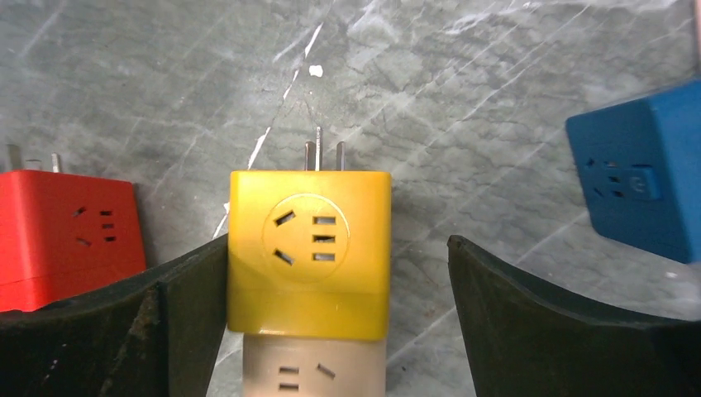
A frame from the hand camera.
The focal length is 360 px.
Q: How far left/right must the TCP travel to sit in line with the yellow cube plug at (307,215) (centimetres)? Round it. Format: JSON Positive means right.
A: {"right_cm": -1}
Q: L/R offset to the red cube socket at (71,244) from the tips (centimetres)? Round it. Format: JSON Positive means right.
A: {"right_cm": -12}
